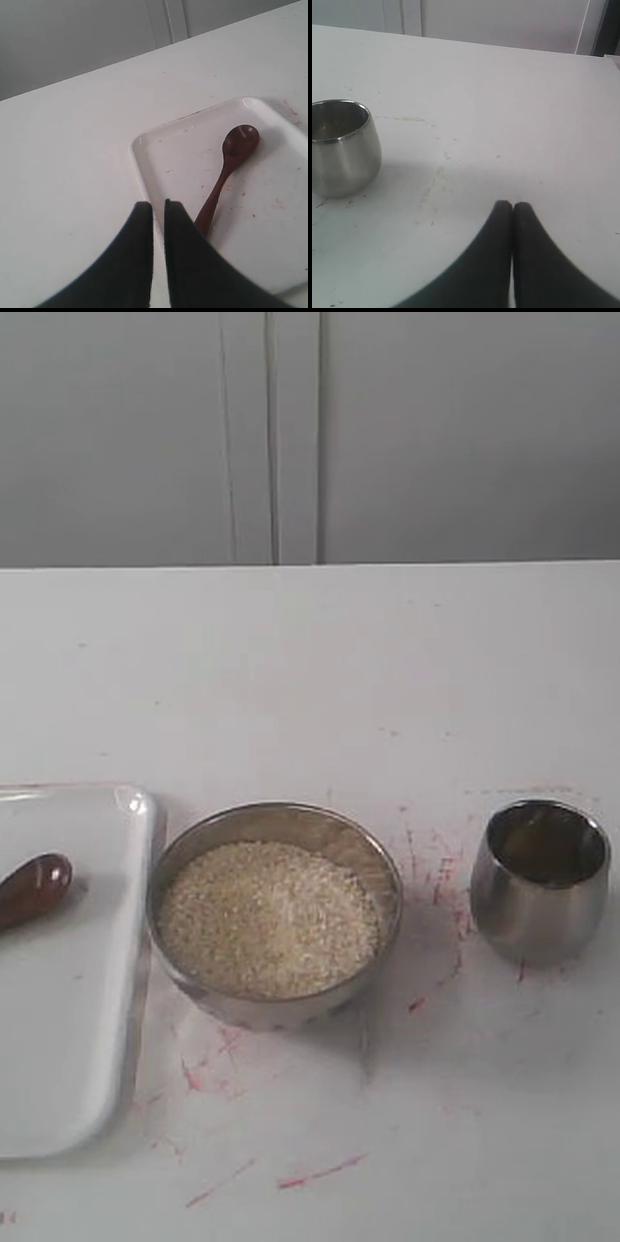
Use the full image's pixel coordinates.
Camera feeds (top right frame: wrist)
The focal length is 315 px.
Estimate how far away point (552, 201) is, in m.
0.366
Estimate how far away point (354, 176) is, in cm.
30.9
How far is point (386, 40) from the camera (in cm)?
68.9
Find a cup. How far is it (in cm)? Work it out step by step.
Position in the image: (341, 148)
Opposite edges: (345, 100), (345, 196)
Span in pixels = 196 − 100 = 96 px
Real span ≈ 9.6 cm
Depth = focal length × real span / span in pixels = 315 × 9.6 / 96 = 31.5 cm
